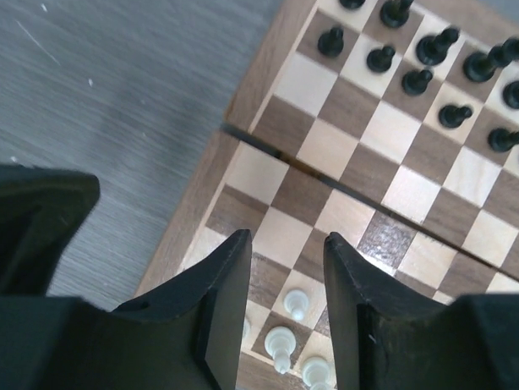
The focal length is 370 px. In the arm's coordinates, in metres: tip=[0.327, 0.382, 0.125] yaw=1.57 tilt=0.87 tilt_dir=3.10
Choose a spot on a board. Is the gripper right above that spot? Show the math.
Board: pixel (337, 118)
Going straight down, the gripper lands at: (280, 223)
Error right in the image: about 0.035 m
Error up in the image: about 0.065 m
Image right, in the arm's axes = (cos(yaw), sin(yaw)) = (cos(1.57), sin(1.57)) = (0.001, 1.000)
Image up, in the arm's axes = (-sin(yaw), cos(yaw)) = (-1.000, 0.001)
Move = error right * image right + error up * image up = 0.035 * (0.001, 1.000) + 0.065 * (-1.000, 0.001) = (-0.065, 0.035) m
New position = tip + move = (0.327, 0.382) + (-0.065, 0.035) = (0.262, 0.417) m
Distance to move = sqrt((-0.065)^2 + 0.035^2) = 0.074 m
Lined up (within 0.02 m)? 0.074 >= 0.02, so no
